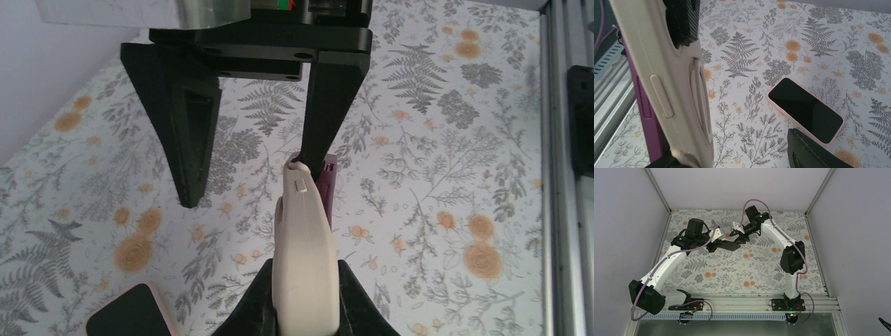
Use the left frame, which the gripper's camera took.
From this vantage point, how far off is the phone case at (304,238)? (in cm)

7.7 centimetres.

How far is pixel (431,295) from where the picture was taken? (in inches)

12.5 inches.

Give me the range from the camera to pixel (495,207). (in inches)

14.4 inches.

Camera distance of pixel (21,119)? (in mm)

448 millimetres.

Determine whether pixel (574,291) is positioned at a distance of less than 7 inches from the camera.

No.

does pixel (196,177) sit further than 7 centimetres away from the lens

Yes.

